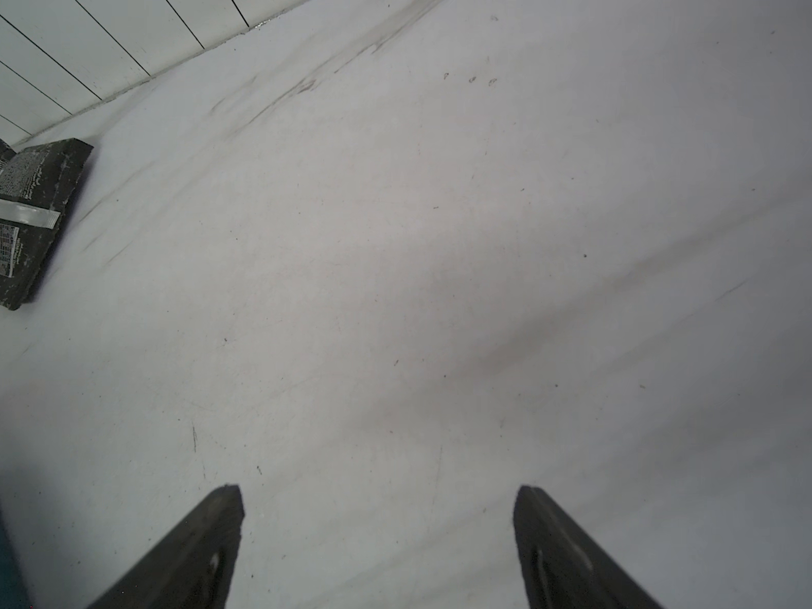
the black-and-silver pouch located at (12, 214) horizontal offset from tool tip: Left by 0.350m
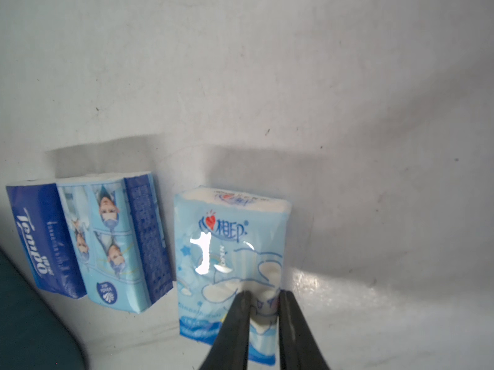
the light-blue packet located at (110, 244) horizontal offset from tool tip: Left by 0.083m
